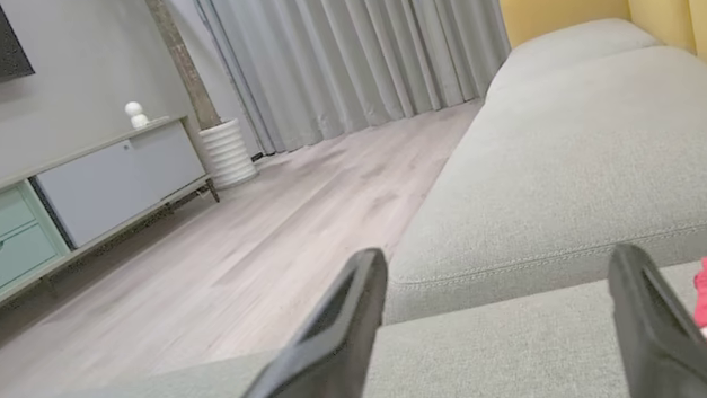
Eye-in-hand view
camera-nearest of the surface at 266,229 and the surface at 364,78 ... surface at 266,229
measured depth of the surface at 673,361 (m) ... 0.07
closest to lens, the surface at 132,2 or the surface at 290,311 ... surface at 290,311
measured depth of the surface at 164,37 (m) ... 3.42
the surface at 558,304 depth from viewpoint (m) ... 0.38
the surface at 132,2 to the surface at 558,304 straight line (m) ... 3.63
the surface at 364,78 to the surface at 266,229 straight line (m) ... 1.83
